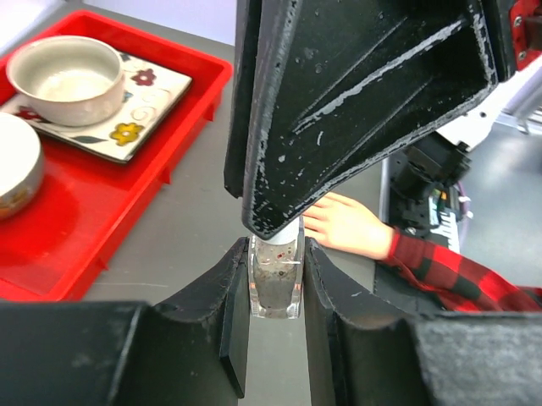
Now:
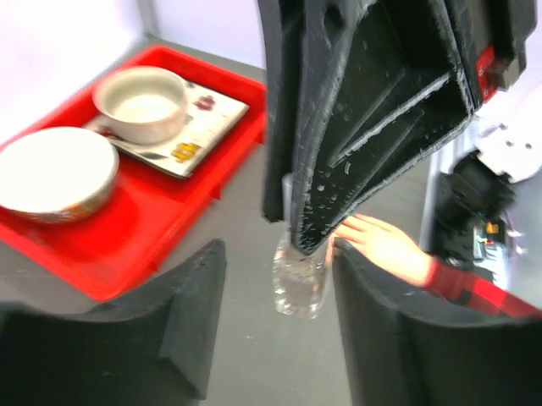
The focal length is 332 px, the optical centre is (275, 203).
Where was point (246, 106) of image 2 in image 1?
[190, 80]
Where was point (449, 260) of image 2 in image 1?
[408, 229]
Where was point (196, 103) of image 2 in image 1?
[134, 78]
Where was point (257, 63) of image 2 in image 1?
[197, 31]
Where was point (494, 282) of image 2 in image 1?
[450, 247]
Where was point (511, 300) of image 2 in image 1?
[466, 263]
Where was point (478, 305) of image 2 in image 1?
[438, 271]
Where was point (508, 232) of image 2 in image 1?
[458, 198]
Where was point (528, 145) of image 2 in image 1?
[483, 114]
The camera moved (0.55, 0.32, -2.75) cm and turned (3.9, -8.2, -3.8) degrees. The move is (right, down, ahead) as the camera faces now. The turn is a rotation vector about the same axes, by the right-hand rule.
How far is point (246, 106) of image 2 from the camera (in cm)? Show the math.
Same point in image 1: (190, 80)
Lens distortion: small
Corrected for the turn = (190, 80) rotated by (-3.9, 8.2, 3.8) degrees = (248, 104)
Disparity in x = 248 − 246 = 2 px, too small to triangulate
Depth by eye ≈ 61.5 cm
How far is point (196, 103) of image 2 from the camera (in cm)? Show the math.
Same point in image 1: (134, 78)
Lens distortion: small
Corrected for the turn = (134, 78) rotated by (-3.9, 8.2, 3.8) degrees = (197, 101)
Disparity in y = 101 − 103 = -2 px, too small to triangulate
Depth by eye ≈ 62.3 cm
